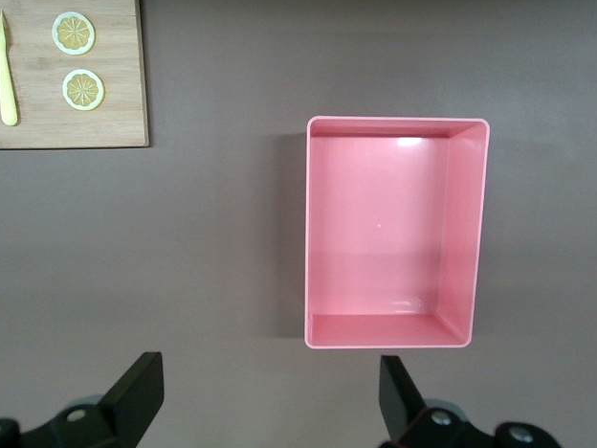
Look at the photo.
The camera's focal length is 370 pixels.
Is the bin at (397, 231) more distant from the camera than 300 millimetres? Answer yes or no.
Yes

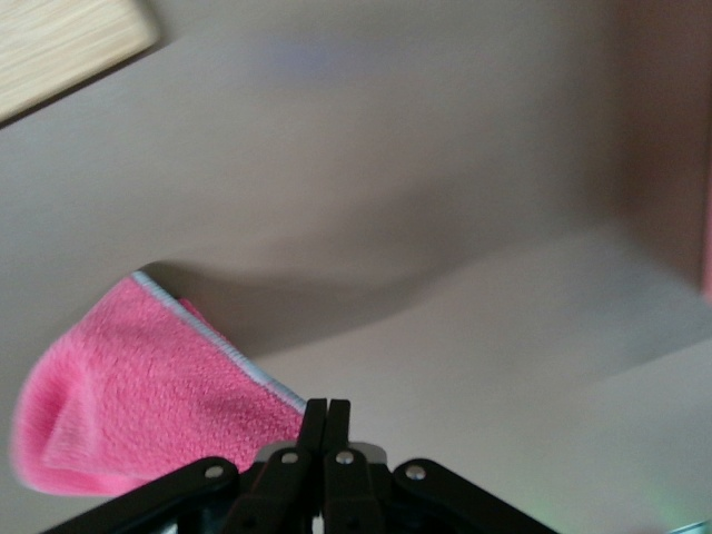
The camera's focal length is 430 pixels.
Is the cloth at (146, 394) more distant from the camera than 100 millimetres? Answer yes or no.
Yes

